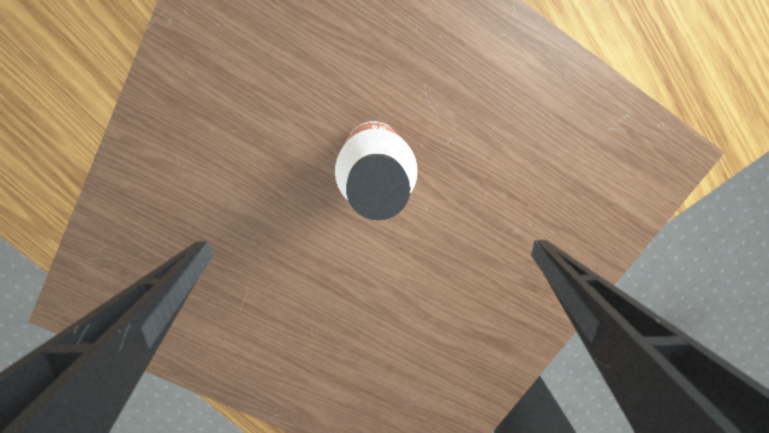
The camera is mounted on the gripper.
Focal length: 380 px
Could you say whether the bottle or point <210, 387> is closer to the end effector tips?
The bottle.
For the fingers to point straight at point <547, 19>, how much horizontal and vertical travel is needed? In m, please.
Right: 0.134 meters, then up: 0.064 meters.
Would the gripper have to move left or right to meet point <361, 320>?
Left.
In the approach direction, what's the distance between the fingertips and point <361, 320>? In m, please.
Roughly 0.182 meters.
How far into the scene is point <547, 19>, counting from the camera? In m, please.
Roughly 0.291 meters.
